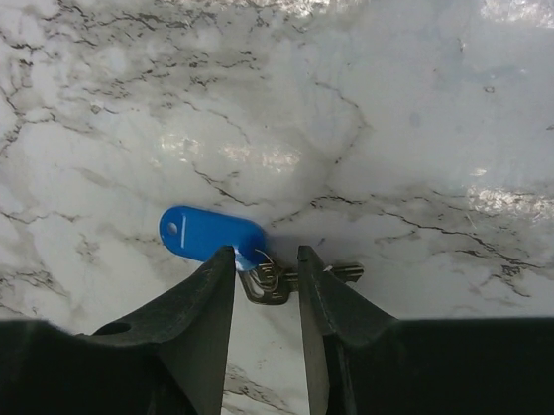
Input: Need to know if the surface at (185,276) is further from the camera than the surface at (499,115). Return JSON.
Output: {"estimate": true}
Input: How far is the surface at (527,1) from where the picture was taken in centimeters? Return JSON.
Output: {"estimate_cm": 10.3}
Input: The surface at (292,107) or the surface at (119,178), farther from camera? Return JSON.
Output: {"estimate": "surface at (119,178)"}
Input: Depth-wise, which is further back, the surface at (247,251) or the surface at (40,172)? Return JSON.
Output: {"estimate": "surface at (40,172)"}
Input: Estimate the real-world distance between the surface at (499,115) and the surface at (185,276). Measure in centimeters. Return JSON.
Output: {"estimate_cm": 14.1}
